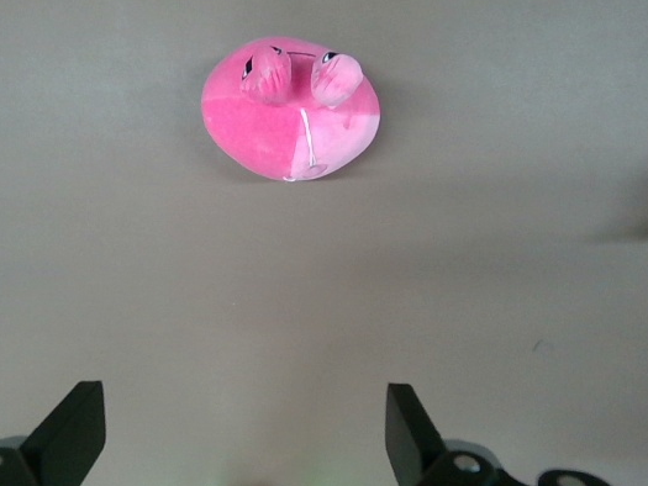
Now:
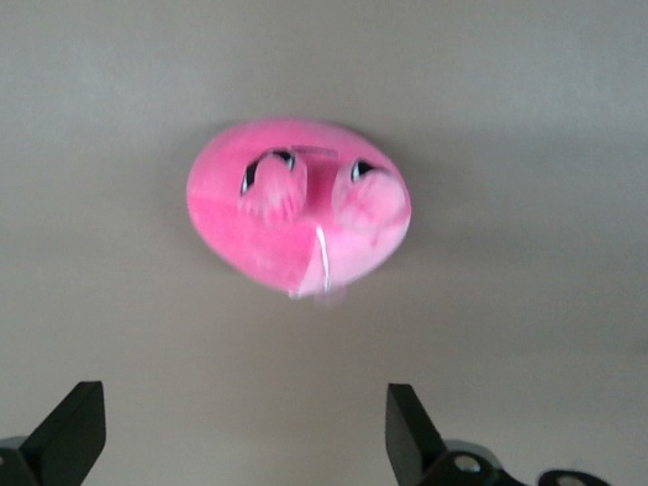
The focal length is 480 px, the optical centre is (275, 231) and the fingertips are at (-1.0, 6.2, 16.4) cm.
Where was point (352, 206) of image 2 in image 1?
[323, 80]
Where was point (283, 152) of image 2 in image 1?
[273, 46]
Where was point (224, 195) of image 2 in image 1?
[230, 93]
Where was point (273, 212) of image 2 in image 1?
[265, 82]
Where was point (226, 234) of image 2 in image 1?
[232, 129]
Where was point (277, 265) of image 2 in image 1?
[272, 149]
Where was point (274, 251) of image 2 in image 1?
[269, 134]
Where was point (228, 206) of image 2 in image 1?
[234, 100]
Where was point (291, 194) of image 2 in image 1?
[278, 70]
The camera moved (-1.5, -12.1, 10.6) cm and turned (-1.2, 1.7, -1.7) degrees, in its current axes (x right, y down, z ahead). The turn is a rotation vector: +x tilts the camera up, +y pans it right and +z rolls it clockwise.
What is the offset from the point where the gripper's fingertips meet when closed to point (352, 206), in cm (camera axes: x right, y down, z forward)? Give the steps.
Match in image 1: (323, 80)
Lens distortion: small
Corrected for the turn = (323, 80) rotated by (1.2, -1.7, 1.7) degrees = (314, 71)
Parallax in y = 71 − 206 = -135 px
Pixels from centre = 71 − 231 = -160 px
Depth = (focal length × move down − pixels from centre × move ahead) / parallax = (480 × (-12.1) − (-160) × 10.6) / (-135) = (-5808 − (-1696)) / (-135) = -4112 / (-135) = 30.5 cm
Right of the camera = (x − centre x) × depth / focal length = (352 − 275) × 30.5 / 480 = 4.9 cm
Down from the camera = (y − centre y) × depth / focal length = (206 − 231) × 30.5 / 480 = -1.6 cm
From the fingertips = (right, down, depth) − fingertips = (4.9, -1.6, 30.5) − (-1.0, 6.2, 16.4) = (5.9, -7.8, 14.1) cm
If I closed now, would that point be between the fingertips? no
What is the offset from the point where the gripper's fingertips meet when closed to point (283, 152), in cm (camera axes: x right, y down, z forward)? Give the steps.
Match in image 1: (273, 46)
Lens distortion: small
Corrected for the turn = (273, 46) rotated by (1.2, -1.7, 1.7) degrees = (264, 34)
Parallax in y = 34 − 152 = -118 px
Pixels from centre = 34 − 231 = -197 px
Depth = (focal length × move down − pixels from centre × move ahead) / parallax = (480 × (-12.1) − (-197) × 10.6) / (-118) = (-5808 − (-2088.2)) / (-118) = -3719.8 / (-118) = 31.5 cm
Right of the camera = (x − centre x) × depth / focal length = (283 − 275) × 31.5 / 480 = 0.5 cm
Down from the camera = (y − centre y) × depth / focal length = (152 − 231) × 31.5 / 480 = -5.2 cm
From the fingertips = (right, down, depth) − fingertips = (0.5, -5.2, 31.5) − (-1.0, 6.2, 16.4) = (1.5, -11.4, 15.1) cm
If I closed now, would that point be between the fingertips? no
